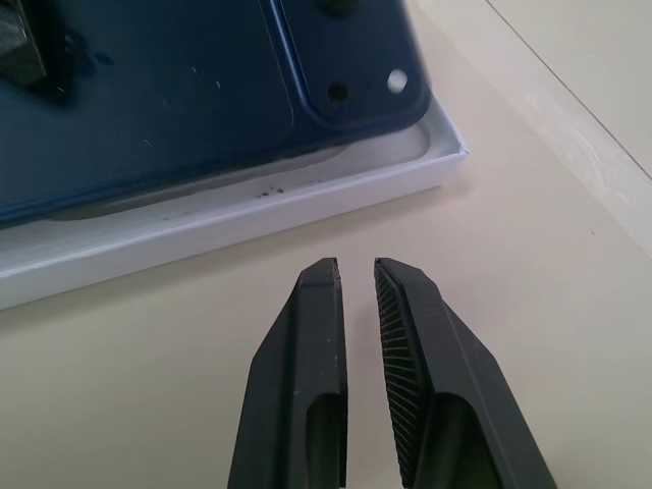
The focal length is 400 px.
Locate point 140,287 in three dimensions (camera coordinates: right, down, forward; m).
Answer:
(-0.054, 0.013, 0.119)

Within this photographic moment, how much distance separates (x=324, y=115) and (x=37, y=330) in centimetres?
10.3

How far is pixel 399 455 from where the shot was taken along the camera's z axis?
0.073 meters

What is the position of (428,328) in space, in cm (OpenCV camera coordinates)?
(1.8, 1.4, 6.7)

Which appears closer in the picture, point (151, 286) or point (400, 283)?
point (400, 283)

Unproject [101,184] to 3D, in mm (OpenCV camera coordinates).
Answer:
(-56, -15, 101)

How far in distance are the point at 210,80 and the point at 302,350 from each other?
0.083 meters

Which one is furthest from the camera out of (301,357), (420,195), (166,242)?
(420,195)

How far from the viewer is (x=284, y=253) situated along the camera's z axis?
0.132 m

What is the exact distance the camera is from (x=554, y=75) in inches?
8.59

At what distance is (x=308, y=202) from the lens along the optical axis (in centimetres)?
12.2

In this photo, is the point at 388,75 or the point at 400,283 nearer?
the point at 400,283

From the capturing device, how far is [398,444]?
7.2 centimetres

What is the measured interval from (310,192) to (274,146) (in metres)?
0.017

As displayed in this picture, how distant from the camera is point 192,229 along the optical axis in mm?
106

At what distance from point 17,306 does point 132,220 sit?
0.143 ft

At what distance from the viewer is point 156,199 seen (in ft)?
0.364

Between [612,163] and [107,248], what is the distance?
0.731ft

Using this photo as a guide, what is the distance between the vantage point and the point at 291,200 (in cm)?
11.9

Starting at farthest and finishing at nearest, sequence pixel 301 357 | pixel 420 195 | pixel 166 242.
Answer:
1. pixel 420 195
2. pixel 166 242
3. pixel 301 357

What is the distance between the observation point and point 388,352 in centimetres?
7.6
